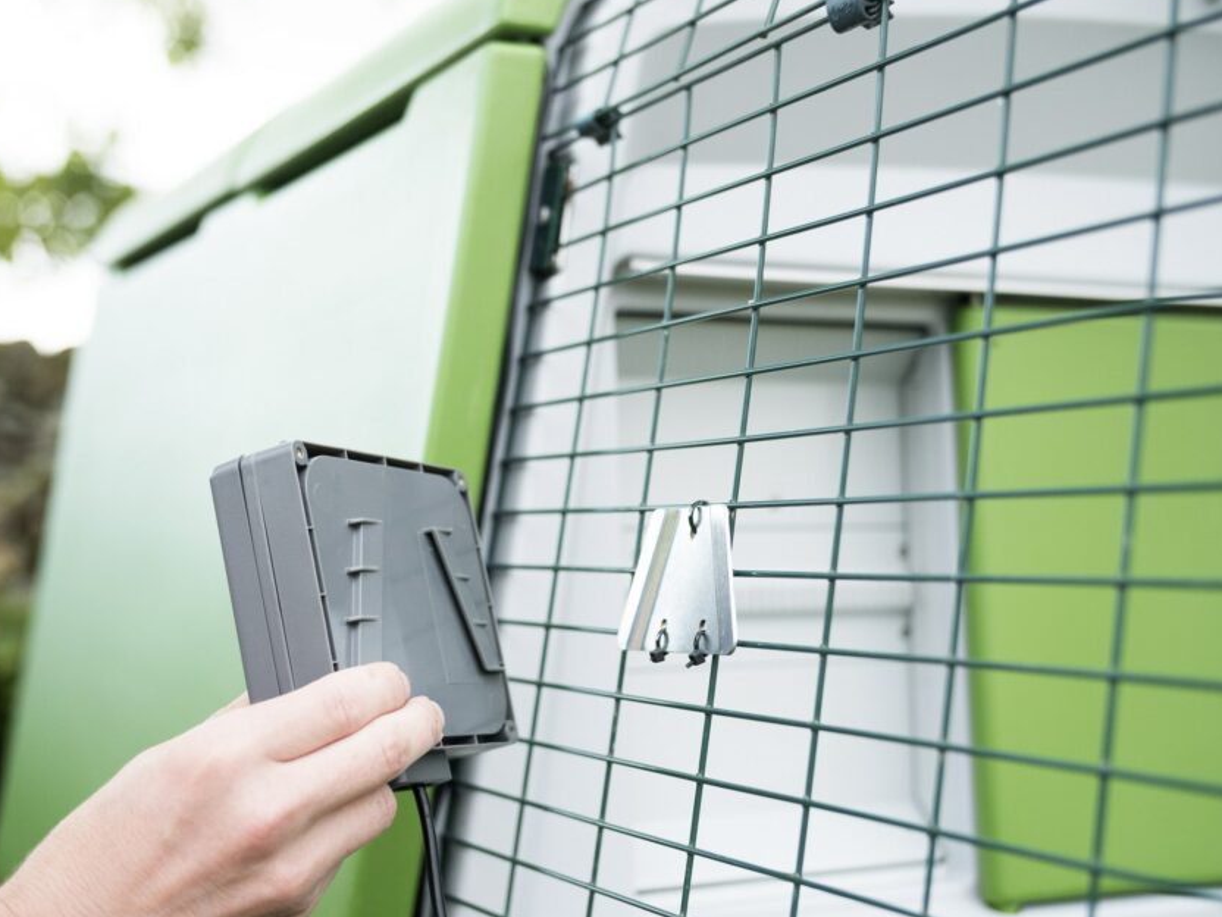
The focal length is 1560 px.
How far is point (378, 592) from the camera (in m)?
0.682
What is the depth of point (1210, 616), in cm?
102.5
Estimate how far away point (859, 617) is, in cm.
101.1
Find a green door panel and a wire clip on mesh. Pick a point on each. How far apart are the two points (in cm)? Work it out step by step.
Green door panel: pixel (260, 374), depth ~ 103.5 cm
Wire clip on mesh: pixel (682, 587), depth ~ 69.1 cm
Difference across the image ~ 29.4 cm
Depth difference = 103.5 - 69.1 = 34.4 cm
Distance = sqrt(difference across the image**2 + depth difference**2) = sqrt(29.4**2 + 34.4**2) = 45.3 cm
